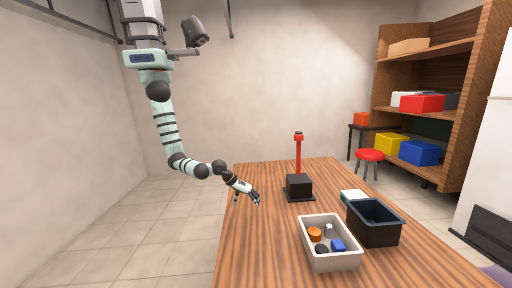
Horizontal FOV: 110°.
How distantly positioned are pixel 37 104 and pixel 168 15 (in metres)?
2.158

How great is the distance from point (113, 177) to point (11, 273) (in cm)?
136.6

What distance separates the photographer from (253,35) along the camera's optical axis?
3071 mm

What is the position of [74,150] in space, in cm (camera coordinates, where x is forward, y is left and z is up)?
(220.0, 221.0, -7.9)

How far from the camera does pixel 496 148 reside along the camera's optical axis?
148.9cm

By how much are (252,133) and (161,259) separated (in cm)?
238.4

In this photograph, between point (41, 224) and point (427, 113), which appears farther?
point (427, 113)

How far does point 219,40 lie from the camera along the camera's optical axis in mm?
3067

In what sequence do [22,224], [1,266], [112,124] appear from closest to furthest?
1. [1,266]
2. [22,224]
3. [112,124]

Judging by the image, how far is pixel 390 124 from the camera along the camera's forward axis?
3217 mm

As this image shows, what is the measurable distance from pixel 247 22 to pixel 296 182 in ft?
9.750

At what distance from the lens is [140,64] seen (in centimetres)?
82.1

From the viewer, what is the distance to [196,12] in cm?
293.8

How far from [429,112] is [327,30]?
200.9cm

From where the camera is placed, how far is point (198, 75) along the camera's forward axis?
3204mm

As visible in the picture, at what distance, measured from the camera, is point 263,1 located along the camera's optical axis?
2941 mm

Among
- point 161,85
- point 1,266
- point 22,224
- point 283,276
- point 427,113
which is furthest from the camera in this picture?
point 427,113

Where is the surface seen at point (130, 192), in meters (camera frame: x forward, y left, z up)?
(3.067, 2.130, -0.823)

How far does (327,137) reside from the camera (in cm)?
364.8

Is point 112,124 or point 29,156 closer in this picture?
point 29,156

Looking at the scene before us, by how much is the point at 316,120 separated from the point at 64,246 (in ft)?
13.061

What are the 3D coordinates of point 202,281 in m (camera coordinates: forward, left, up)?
(1.537, 0.455, -1.170)

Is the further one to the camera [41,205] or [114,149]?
[114,149]
